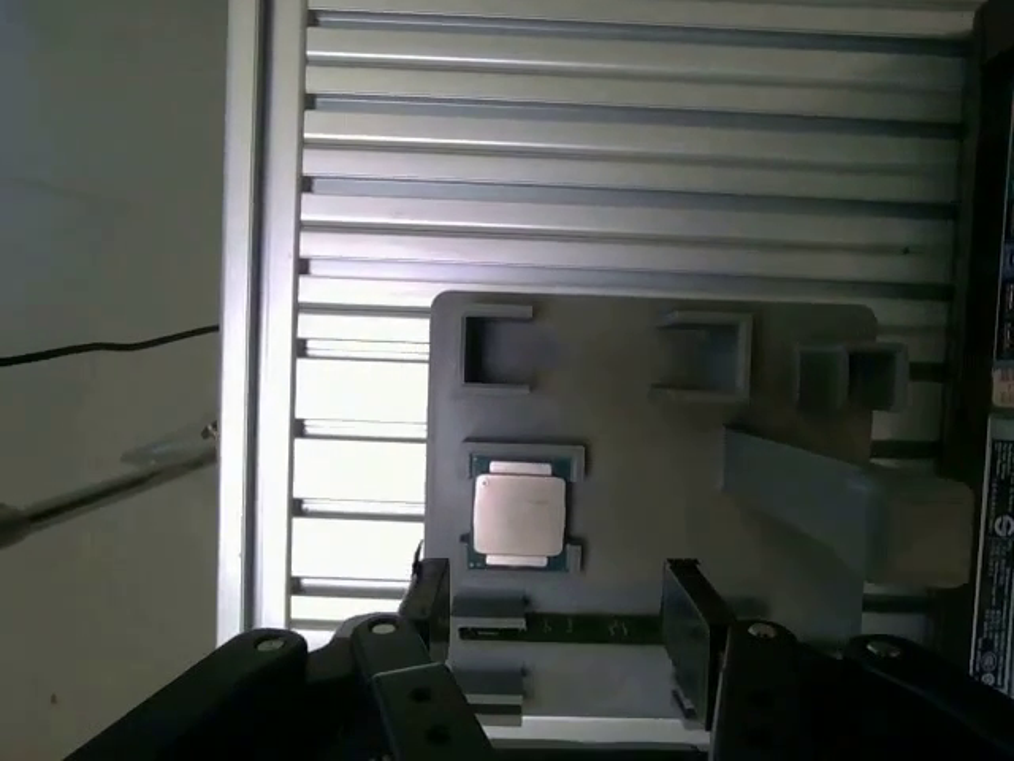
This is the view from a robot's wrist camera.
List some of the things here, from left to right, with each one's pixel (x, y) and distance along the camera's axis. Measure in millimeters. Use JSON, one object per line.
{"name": "silver CPU processor", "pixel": [518, 512], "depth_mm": 290}
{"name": "gray plastic tray", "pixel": [647, 392], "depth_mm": 302}

